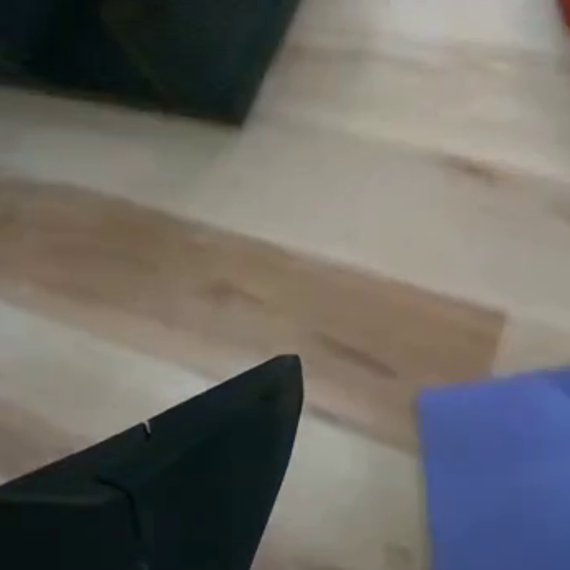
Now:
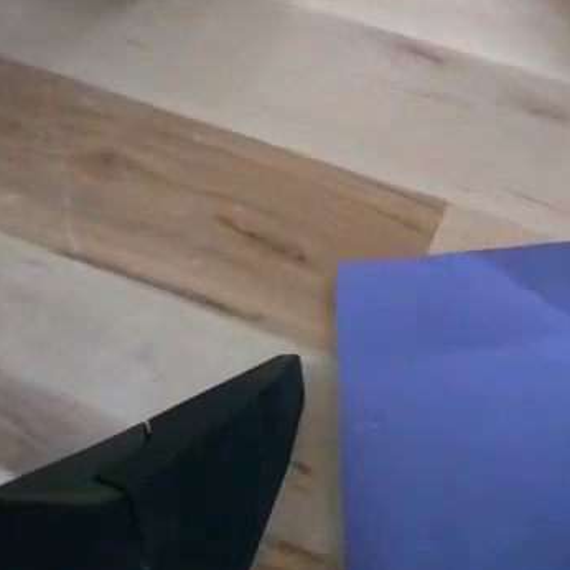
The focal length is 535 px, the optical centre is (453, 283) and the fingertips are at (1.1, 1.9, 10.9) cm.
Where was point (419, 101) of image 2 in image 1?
[477, 218]
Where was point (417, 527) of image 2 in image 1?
out of view
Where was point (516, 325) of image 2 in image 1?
out of view
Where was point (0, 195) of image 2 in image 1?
[142, 324]
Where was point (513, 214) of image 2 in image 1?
[566, 322]
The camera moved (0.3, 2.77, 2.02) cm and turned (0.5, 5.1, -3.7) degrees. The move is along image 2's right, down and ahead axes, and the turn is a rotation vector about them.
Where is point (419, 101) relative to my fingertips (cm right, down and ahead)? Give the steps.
In image 1: (477, 218)
Lens distortion: small
With the camera's turn undone = (477, 218) rotated by (-0.5, -5.1, 3.7) degrees = (433, 223)
Disparity in y = 223 - 101 = 122 px
Pixels from centre = 223 - 283 = -60 px
Depth = (focal length × move down - pixels from centre × move ahead) / disparity = (535 × 2.77 - (-60) × 2.02) / 122 = (1481.95 - (-121.2)) / 122 = 1603.15 / 122 = 13.1 cm
Right of the camera = (x - centre x) × depth / focal length = (419 - 453) × 13.1 / 535 = -0.8 cm
Down from the camera = (y - centre y) × depth / focal length = (101 - 283) × 13.1 / 535 = -4.5 cm
Offset = (right, down, depth) - fingertips = (-0.8, -4.5, 13.1) - (1.1, 1.9, 10.9) = (-1.9, -6.4, 2.2) cm
Between the fingers? no
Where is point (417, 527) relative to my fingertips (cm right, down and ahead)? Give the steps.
In image 1: out of view, so can't triangulate
Depth by eye ≈ 9.9 cm
Right of the camera = (x - centre x) × depth / focal length = (417 - 453) × 9.9 / 535 = -0.7 cm
Down from the camera = (y - centre y) × depth / focal length = (527 - 283) × 9.9 / 535 = 4.5 cm
Offset = (right, down, depth) - fingertips = (-0.7, 4.5, 9.9) - (1.1, 1.9, 10.9) = (-1.8, 2.6, -1.0) cm
Between the fingers? no
